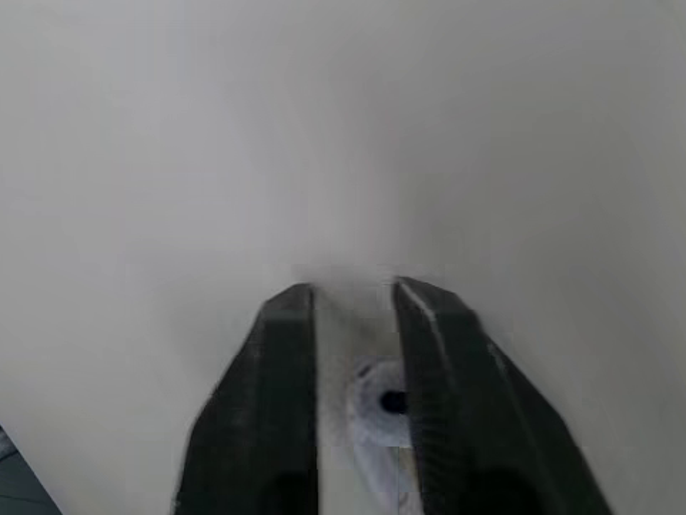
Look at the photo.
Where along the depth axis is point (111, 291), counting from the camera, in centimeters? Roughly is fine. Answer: Point (111, 291) has a depth from the camera of 10 cm.
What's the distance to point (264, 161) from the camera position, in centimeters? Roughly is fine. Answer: Point (264, 161) appears at a camera distance of 10 cm.
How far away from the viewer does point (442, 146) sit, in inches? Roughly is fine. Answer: The z-distance from the camera to point (442, 146) is 4 in.
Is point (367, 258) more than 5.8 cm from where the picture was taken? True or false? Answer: True
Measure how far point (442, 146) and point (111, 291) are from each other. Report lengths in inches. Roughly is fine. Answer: The 3D distance between point (442, 146) and point (111, 291) comes to 3 in.
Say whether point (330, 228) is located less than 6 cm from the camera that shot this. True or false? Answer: False
